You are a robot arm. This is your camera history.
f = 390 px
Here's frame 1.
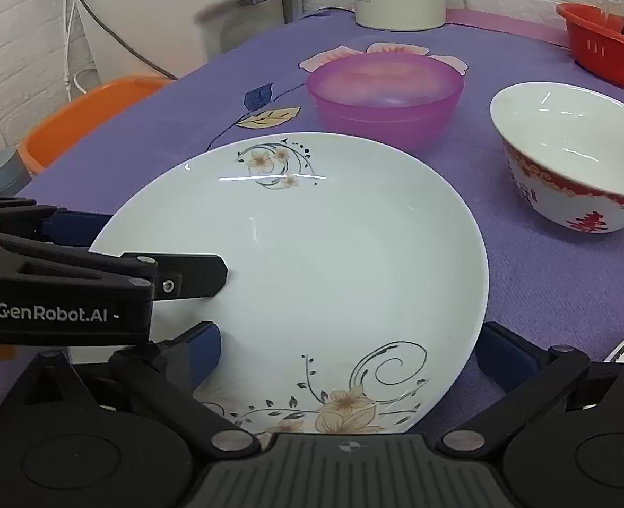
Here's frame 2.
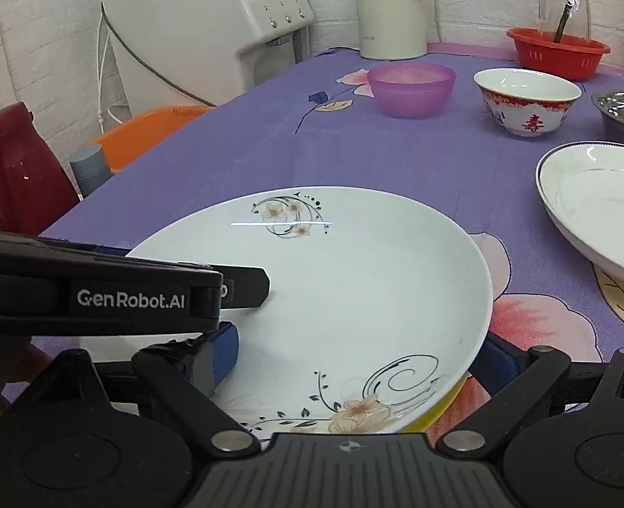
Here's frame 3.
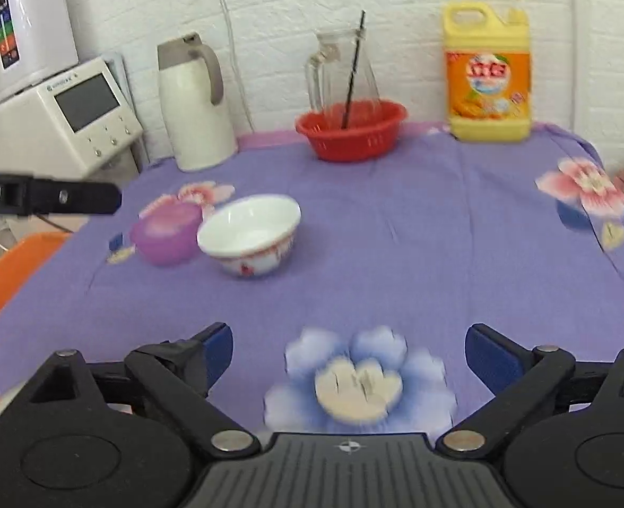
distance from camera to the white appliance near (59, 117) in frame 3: 0.636 m.
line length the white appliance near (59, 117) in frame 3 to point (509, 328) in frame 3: 0.817 m.
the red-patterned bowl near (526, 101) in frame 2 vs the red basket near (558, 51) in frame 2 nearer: The red-patterned bowl.
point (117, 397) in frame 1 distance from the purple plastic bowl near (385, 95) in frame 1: 0.253 m.
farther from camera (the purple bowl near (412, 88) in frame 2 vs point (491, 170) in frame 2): The purple bowl near (412, 88) in frame 2.
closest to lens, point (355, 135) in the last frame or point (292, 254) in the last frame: Point (292, 254) in the last frame.
